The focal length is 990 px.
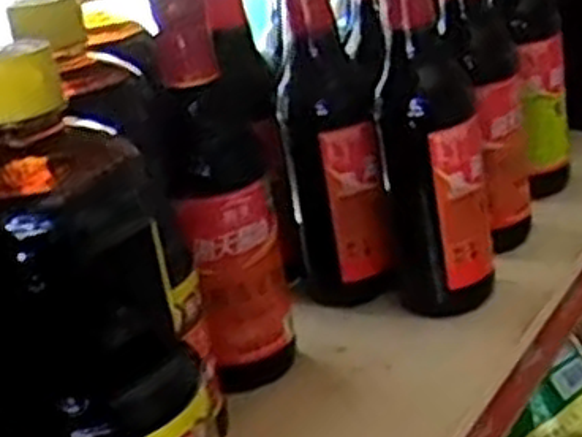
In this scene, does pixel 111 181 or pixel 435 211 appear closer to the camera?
pixel 111 181

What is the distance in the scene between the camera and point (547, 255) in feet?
2.201

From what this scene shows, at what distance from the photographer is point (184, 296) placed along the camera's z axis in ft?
1.684

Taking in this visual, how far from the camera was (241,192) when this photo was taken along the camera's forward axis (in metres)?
0.557

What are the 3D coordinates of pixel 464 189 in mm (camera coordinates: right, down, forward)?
(106, -18, 602)

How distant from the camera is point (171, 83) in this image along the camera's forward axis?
546 millimetres

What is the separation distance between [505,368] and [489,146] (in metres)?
0.171

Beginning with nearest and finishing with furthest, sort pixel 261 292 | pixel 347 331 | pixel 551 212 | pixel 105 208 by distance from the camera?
pixel 105 208 < pixel 261 292 < pixel 347 331 < pixel 551 212

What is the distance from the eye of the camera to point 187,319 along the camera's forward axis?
518mm

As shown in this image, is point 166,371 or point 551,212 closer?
point 166,371

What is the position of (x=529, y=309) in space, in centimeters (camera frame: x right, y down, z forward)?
(15.4, 5.9, 62.9)

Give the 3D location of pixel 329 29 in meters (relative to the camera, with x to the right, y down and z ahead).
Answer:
(0.025, -0.119, 0.629)

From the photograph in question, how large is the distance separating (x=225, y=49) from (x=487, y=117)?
0.587 ft

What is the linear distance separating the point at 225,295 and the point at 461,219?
152mm

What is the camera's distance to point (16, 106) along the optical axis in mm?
356

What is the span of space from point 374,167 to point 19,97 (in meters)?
0.311

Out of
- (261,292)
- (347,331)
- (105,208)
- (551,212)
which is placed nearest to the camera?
(105,208)

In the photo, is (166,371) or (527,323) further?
(527,323)

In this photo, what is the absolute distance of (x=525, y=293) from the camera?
2.105 ft

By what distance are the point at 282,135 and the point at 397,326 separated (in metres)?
0.145

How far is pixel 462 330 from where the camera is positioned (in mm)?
617

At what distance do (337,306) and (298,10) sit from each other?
0.202 meters

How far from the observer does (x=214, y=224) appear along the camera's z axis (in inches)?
21.63
